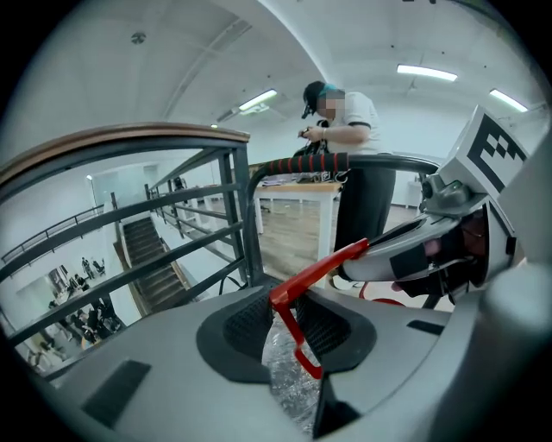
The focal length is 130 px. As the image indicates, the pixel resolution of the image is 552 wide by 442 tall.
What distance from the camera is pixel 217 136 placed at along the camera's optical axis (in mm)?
406

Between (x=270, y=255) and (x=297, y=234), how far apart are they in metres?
0.609

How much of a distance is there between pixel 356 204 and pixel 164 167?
21.270ft

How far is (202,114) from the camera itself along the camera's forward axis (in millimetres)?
3452

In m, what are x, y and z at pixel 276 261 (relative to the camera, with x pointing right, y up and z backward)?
(-0.053, -0.408, -1.317)

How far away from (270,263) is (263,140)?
483.4cm

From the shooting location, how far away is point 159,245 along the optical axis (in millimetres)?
3438

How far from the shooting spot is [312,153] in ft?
2.901

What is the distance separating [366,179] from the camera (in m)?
0.617

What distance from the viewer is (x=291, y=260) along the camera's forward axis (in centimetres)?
130.9

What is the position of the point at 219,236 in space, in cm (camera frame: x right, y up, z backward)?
(-25.7, -6.3, -50.9)

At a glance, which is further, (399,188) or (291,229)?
(399,188)

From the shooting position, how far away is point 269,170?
30.9cm

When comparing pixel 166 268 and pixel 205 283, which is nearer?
pixel 205 283

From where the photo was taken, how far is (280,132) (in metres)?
4.065

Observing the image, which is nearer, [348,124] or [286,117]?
[348,124]

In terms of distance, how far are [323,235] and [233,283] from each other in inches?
29.05
